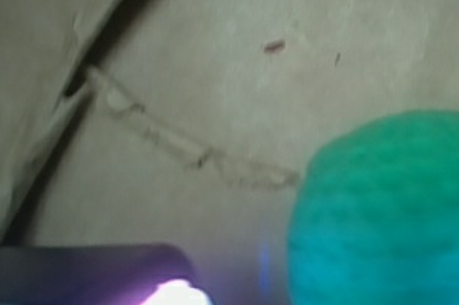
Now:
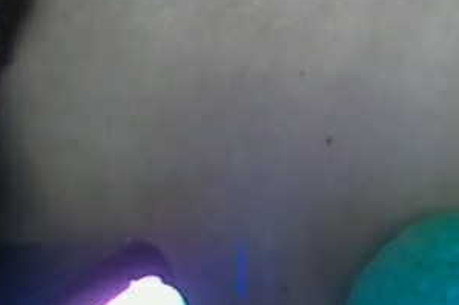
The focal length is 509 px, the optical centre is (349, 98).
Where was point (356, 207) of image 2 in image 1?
out of view
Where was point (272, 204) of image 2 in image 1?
out of view
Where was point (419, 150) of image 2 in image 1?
out of view
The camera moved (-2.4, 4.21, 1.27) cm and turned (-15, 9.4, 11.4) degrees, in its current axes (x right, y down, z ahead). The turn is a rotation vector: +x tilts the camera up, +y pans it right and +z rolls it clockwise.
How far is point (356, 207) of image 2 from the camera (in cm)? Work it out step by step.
In image 1: out of view, so can't triangulate
Estimated depth ≈ 8.7 cm
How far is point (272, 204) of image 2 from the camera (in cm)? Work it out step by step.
In image 1: out of view, so can't triangulate
Estimated depth ≈ 8.5 cm
